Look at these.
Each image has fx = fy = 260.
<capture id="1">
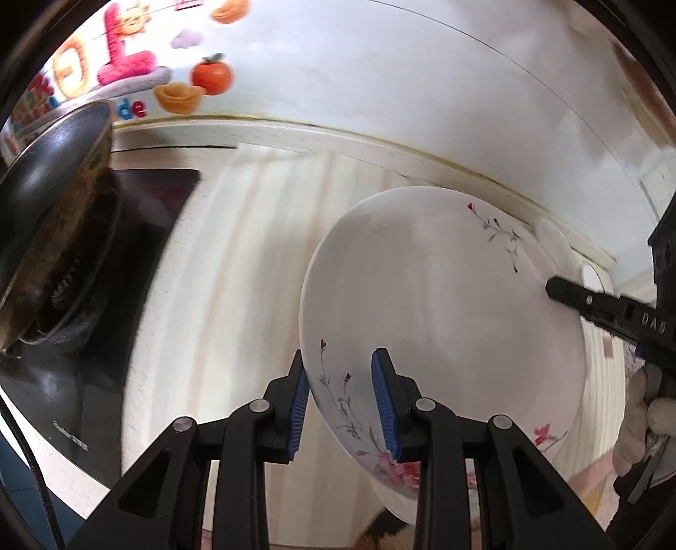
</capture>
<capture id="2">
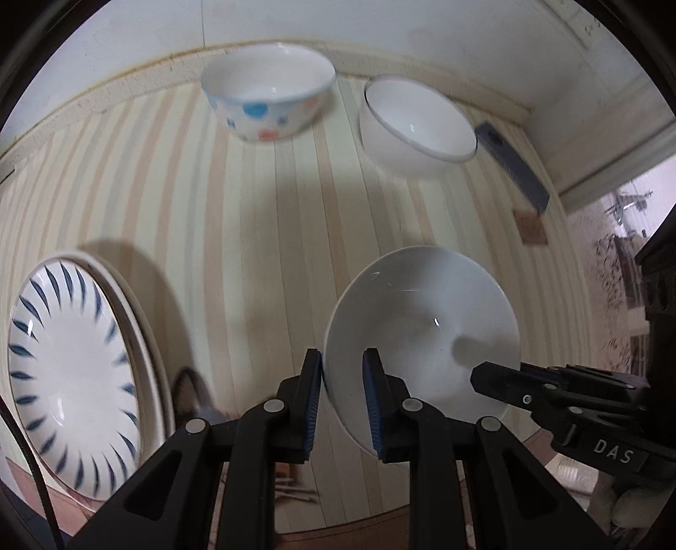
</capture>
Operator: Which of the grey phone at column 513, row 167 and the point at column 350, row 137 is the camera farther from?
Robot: That's the grey phone at column 513, row 167.
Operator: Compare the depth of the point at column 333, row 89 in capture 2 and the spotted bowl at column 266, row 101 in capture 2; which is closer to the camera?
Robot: The spotted bowl at column 266, row 101 in capture 2.
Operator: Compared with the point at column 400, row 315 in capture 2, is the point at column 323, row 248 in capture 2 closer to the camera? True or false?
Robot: false
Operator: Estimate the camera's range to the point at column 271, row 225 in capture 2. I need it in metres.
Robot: Somewhere near 0.187m.
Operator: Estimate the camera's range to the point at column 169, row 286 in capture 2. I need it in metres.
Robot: Maybe 0.160m.
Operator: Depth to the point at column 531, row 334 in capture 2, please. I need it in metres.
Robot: Looks like 0.227m.
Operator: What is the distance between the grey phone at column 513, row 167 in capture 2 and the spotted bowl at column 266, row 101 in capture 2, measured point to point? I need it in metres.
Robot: Looks like 0.330m.
